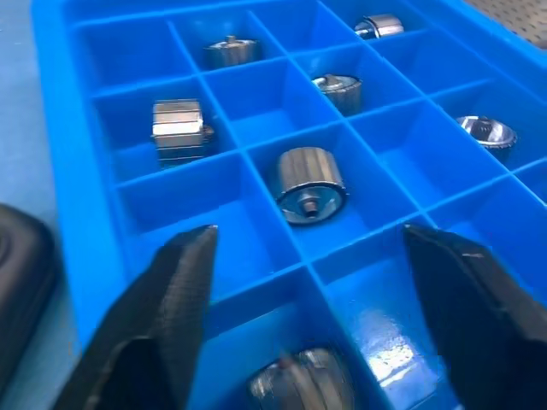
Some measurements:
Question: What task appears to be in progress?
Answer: Picking or placing small metal parts in a divided tray.

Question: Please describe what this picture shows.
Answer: The picture shows a blue tray divided into compartments, several of which hold small silver-coloured metal parts, with two dark gripper fingers in the foreground.

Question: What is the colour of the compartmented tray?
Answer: The compartmented tray is blue.

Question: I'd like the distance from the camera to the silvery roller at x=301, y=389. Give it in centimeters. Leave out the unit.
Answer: 8.9

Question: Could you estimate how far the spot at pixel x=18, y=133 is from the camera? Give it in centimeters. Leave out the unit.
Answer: 17.4

